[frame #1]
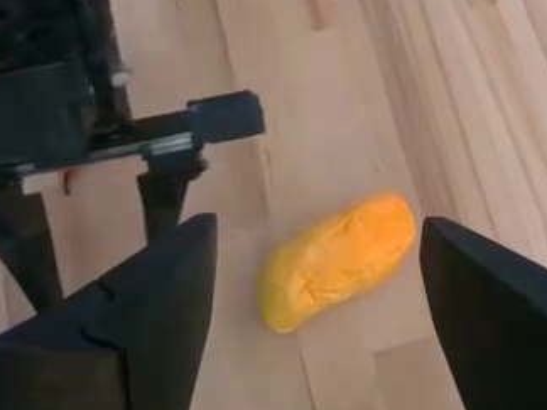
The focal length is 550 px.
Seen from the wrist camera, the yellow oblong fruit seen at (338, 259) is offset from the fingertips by one inch right.
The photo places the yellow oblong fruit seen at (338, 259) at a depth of fourteen inches.
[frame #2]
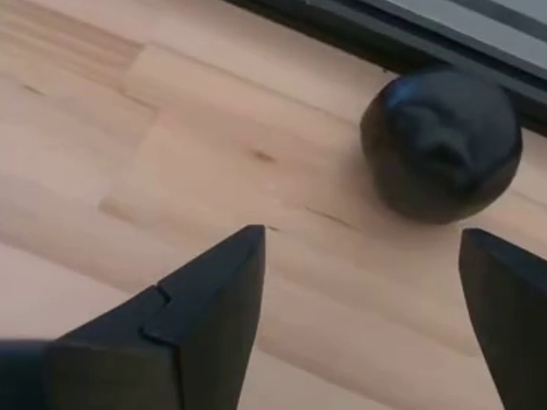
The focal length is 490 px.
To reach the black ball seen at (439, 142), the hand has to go right.
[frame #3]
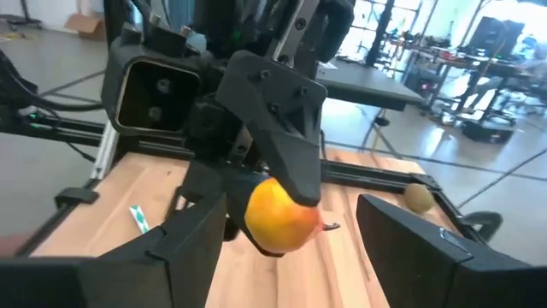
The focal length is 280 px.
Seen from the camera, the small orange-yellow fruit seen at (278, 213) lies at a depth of four inches.
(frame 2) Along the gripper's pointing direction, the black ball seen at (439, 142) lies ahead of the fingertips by two inches.
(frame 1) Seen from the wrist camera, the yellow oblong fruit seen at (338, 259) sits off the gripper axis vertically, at five inches down.
